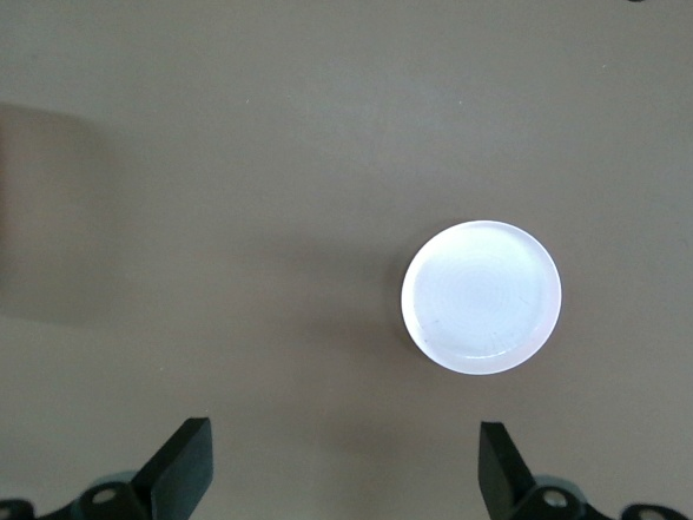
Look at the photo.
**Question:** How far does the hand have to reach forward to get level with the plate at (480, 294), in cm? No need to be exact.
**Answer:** about 38 centimetres

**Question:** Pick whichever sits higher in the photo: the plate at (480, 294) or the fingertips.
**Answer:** the plate at (480, 294)

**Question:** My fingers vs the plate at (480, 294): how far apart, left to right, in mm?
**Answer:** right by 133 millimetres

